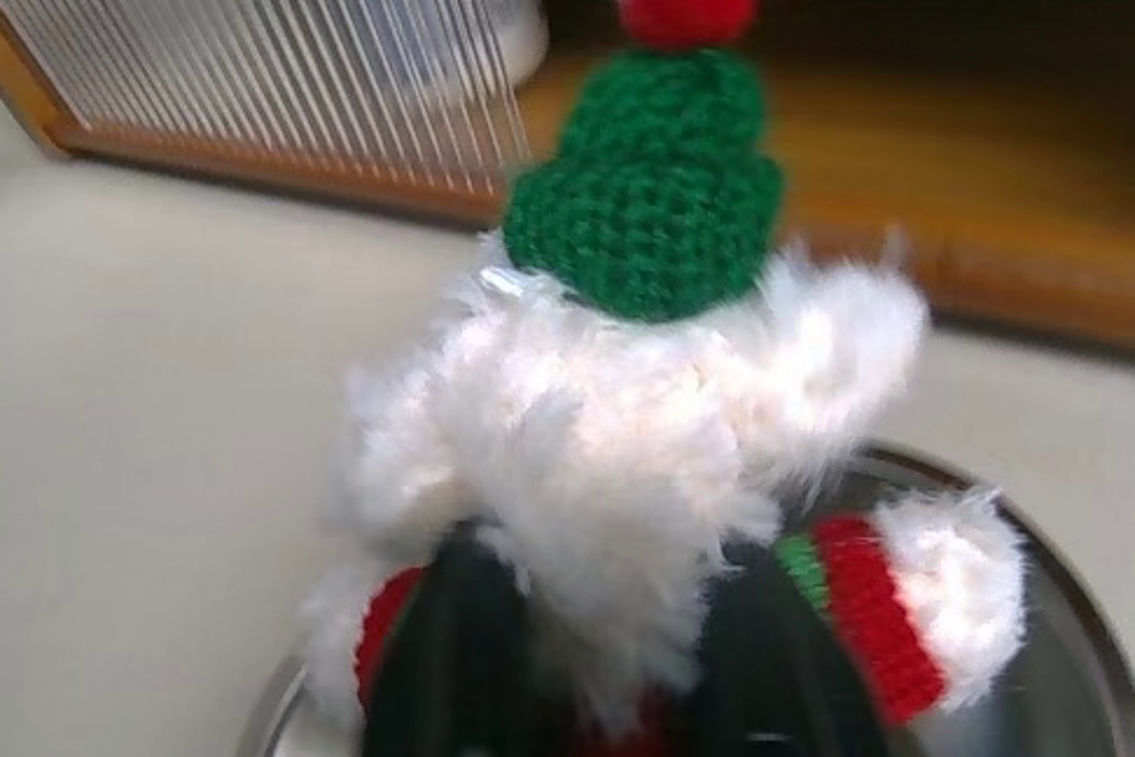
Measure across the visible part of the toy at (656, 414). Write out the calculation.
Physical size ≈ 8.0 cm
Edge pixels: (336, 574), (911, 288)
Size in pixels = sqrt((911 - 336)^2 + (574 - 288)^2) = 642 px
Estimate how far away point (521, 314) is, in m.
0.10
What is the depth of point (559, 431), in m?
0.09
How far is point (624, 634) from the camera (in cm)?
9.1
